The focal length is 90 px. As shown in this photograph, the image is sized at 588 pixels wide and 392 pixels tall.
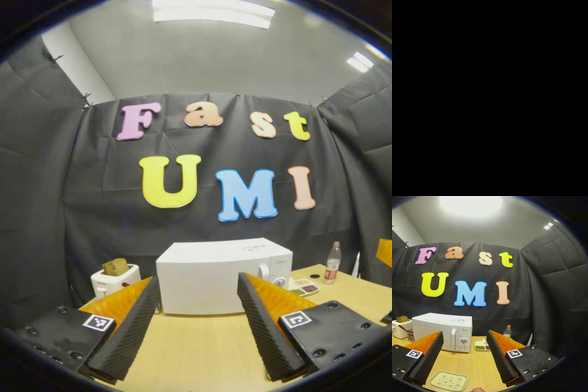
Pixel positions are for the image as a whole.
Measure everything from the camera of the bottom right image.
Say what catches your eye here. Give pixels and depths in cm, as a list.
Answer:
- handle (453, 339): 40.3 cm

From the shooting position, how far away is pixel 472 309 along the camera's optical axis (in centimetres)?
90.0

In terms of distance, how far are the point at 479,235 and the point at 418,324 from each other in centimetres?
257.5

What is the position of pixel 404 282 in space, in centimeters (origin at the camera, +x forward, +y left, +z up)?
(67.0, 100.9, 17.5)

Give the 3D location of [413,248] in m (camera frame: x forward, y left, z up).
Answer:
(0.787, 1.092, 0.842)

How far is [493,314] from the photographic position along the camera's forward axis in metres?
0.94

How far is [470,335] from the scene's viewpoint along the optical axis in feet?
1.53

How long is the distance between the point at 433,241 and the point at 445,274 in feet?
7.30

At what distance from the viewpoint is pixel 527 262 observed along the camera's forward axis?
3.434ft

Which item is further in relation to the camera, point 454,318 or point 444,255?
point 444,255

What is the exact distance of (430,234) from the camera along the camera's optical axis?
151.1 centimetres

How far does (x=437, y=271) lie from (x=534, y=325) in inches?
50.29

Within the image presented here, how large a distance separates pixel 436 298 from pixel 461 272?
441 millimetres

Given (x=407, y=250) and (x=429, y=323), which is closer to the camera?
(x=429, y=323)

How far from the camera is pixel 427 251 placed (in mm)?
852

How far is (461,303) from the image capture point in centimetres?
88.0

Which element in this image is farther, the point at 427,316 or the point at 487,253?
the point at 487,253

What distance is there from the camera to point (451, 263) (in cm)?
91.7
